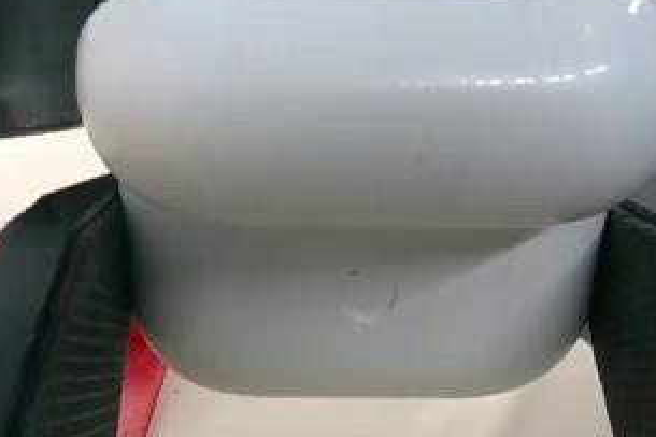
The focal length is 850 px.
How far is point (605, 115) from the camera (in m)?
0.07
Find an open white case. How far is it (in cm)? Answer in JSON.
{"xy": [383, 196], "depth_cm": 7.5}
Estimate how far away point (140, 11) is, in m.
0.08
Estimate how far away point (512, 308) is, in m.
0.09
